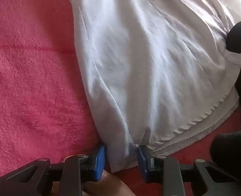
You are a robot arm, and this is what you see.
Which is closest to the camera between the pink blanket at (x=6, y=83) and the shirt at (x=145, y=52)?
pink blanket

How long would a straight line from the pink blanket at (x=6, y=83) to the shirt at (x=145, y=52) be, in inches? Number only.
4.9

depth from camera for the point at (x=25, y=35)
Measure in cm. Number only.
12.9

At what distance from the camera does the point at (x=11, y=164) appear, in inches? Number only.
3.9

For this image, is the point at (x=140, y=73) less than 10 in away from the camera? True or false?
True.

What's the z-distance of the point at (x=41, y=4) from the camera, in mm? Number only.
142

